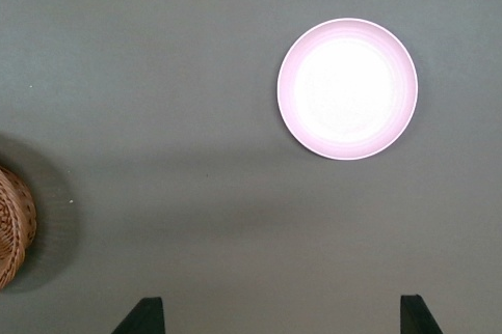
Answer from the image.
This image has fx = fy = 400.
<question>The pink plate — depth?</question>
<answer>57.3 cm</answer>
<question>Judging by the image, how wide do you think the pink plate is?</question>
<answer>19.5 cm</answer>
